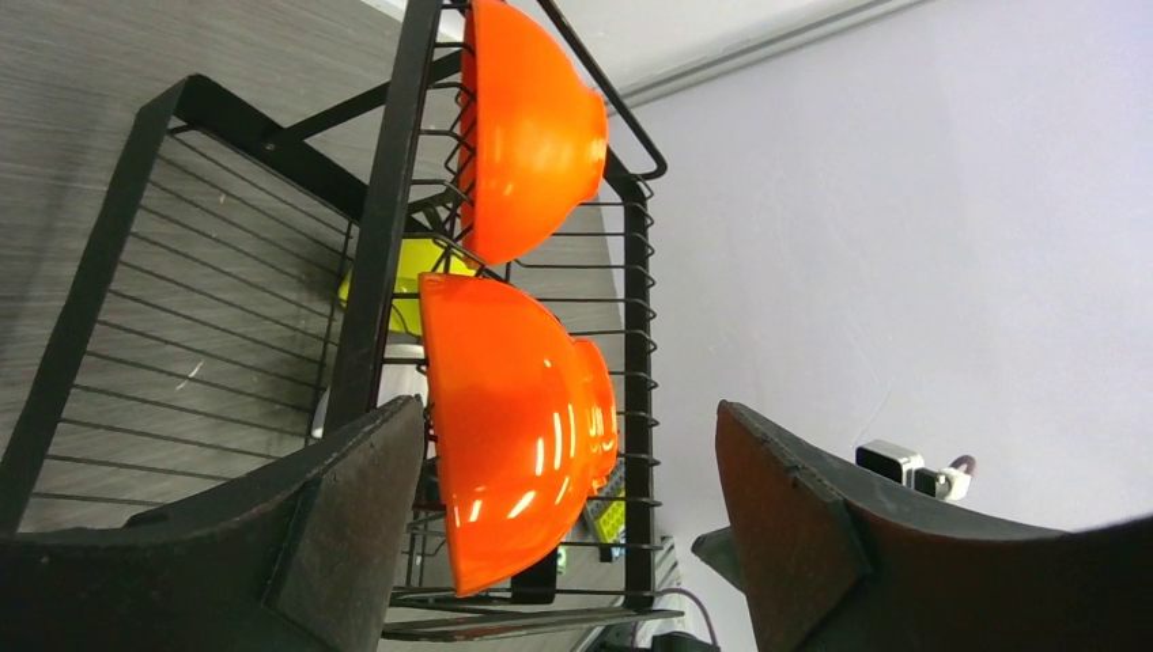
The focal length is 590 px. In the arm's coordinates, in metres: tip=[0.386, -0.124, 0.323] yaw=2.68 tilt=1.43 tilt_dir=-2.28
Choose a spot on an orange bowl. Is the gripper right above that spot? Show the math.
Orange bowl: pixel (510, 400)
Where the gripper would land: (473, 416)
Offset right in the picture: about 0.010 m
Offset up in the picture: about 0.007 m
Picture right, in the arm's axes = (cos(yaw), sin(yaw)) = (cos(2.68), sin(2.68)) = (-0.895, 0.445)
Picture up, in the arm's axes = (-sin(yaw), cos(yaw)) = (-0.445, -0.895)
Move = offset right * picture right + offset up * picture up = 0.010 * (-0.895, 0.445) + 0.007 * (-0.445, -0.895) = (-0.012, -0.002) m
Goal = tip + move = (0.386, -0.124) + (-0.012, -0.002) = (0.374, -0.126) m
Distance to move = sqrt((-0.012)^2 + (-0.002)^2) = 0.012 m
Lined up (within 0.02 m)? 0.012 < 0.02, so yes
